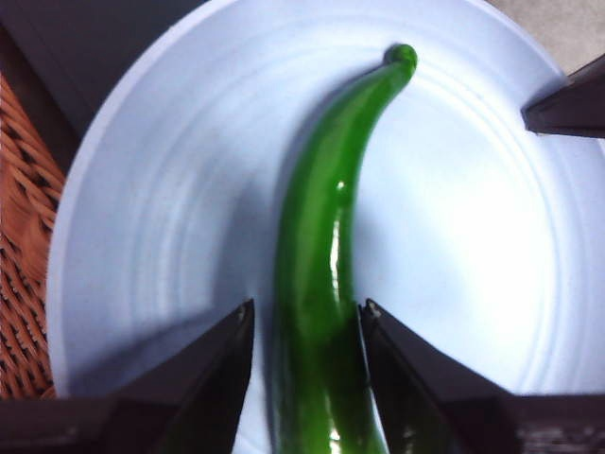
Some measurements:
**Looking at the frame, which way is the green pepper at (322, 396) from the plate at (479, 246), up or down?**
down

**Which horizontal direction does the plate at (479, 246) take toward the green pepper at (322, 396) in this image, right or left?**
left

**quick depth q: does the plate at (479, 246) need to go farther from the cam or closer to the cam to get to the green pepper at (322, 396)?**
closer

